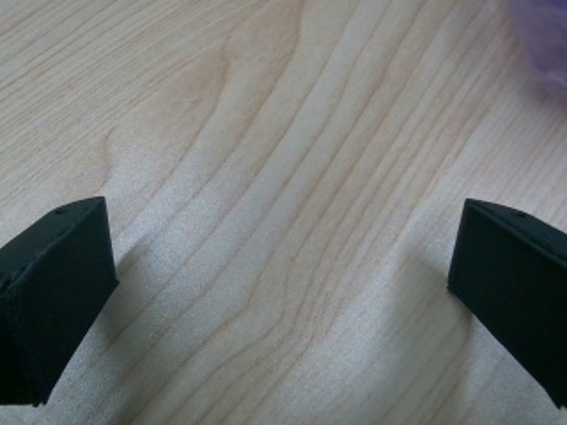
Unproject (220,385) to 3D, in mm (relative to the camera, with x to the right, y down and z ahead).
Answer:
(-15, 40, 87)

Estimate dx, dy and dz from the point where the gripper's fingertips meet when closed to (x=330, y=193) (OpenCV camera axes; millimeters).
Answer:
(14, -13, -3)

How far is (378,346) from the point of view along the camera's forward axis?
0.09m

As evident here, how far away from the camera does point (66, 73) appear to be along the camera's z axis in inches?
4.84

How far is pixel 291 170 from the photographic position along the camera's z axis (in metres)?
0.11

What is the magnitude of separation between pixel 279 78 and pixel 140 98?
0.05 m

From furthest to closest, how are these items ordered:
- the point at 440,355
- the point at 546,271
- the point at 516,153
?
the point at 516,153 > the point at 440,355 > the point at 546,271

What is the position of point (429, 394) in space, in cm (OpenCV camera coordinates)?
(3.3, 4.2, 9.1)

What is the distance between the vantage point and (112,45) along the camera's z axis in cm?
13.0

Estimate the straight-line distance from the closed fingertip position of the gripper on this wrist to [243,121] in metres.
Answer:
0.04

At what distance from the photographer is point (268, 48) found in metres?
0.13

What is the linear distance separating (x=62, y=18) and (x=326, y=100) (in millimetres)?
101

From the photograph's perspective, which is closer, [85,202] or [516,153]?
[85,202]

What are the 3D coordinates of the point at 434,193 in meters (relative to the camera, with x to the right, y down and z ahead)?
(0.043, -0.005, 0.113)

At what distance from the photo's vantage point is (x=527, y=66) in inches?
5.41

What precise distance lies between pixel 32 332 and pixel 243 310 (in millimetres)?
48

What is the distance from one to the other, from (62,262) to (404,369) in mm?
78

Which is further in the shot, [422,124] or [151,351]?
[422,124]

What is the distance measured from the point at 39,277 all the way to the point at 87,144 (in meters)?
0.06

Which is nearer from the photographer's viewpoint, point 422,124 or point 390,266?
point 390,266

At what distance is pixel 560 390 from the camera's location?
0.224 feet

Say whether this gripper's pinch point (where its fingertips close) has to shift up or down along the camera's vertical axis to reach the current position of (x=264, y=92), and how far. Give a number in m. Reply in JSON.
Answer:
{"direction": "up", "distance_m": 0.046}

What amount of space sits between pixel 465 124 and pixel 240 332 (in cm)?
9.3

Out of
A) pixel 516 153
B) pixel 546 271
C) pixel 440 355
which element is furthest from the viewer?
pixel 516 153

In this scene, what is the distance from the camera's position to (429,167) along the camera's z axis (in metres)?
0.12

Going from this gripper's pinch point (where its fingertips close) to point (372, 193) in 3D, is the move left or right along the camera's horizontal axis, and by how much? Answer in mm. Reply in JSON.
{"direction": "right", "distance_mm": 26}

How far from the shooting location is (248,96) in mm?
124
